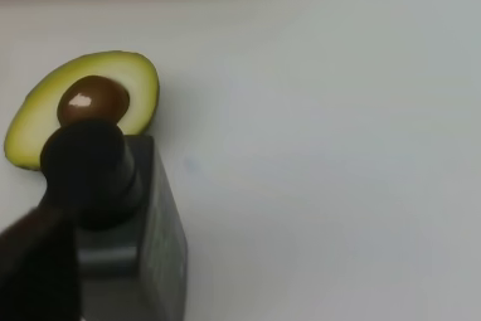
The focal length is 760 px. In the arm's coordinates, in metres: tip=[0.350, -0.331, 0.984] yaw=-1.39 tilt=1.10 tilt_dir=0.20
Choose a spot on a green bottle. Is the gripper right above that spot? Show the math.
Green bottle: pixel (129, 236)
Spot straight below the gripper: below the image
Error right in the image ≈ -0.081 m
Error up in the image ≈ 0.088 m
Image right, in the arm's axes = (cos(yaw), sin(yaw)) = (cos(-1.39), sin(-1.39)) = (0.180, -0.984)
Image up, in the arm's axes = (-sin(yaw), cos(yaw)) = (0.984, 0.180)
Move = error right × image right + error up × image up = -0.081 × (0.180, -0.984) + 0.088 × (0.984, 0.180) = (0.072, 0.096) m
Goal = tip + move = (0.350, -0.331) + (0.072, 0.096) = (0.422, -0.235) m
Distance to move = √(0.072² + 0.096²) = 0.120 m
Lined up (within 0.02 m)? 0.120 ≥ 0.02, so no
